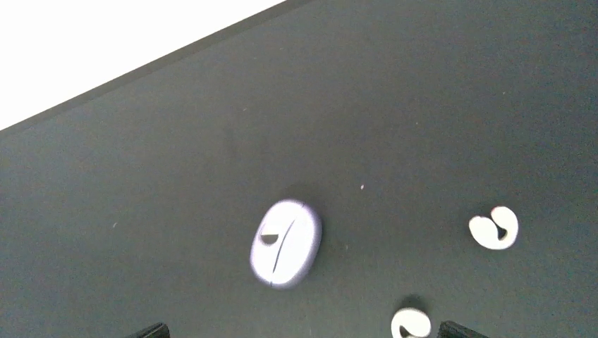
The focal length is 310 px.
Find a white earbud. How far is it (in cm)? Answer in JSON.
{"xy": [482, 225], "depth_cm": 19.9}
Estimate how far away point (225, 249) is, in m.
0.259
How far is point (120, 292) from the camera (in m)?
0.279
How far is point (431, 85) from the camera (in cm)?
25.0
